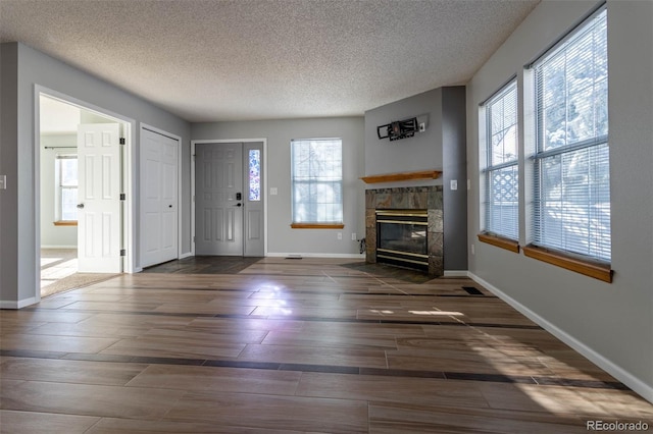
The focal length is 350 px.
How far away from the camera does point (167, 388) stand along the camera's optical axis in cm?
164

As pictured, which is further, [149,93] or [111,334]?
[149,93]

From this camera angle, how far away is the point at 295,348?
2092mm

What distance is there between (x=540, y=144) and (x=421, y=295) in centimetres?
163

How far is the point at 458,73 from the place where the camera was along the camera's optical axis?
388cm

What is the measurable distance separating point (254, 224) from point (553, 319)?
466 cm

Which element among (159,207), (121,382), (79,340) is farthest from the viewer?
(159,207)

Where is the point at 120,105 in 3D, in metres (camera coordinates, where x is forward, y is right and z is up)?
(4.32, -2.51, 1.36)

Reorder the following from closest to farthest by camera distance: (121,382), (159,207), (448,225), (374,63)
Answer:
(121,382), (374,63), (448,225), (159,207)

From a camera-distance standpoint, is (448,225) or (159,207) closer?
(448,225)

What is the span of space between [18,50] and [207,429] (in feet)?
11.6

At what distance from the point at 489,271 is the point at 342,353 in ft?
7.22

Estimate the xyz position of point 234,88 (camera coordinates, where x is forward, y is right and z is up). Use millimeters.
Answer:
(4281, -1115, 1558)

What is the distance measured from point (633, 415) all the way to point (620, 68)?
1542 mm

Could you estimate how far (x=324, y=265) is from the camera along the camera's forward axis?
16.7 ft

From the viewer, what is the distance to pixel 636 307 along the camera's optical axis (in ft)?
5.31

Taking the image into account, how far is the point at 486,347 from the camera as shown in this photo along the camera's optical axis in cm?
210

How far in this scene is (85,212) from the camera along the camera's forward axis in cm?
457

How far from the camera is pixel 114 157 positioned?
4.52 metres

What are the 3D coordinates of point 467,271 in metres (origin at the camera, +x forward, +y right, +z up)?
(4.28, 1.70, -0.66)

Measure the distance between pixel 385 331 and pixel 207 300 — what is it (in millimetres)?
1697

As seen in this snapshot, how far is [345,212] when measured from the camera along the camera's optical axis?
19.0 feet

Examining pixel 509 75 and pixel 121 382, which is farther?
pixel 509 75
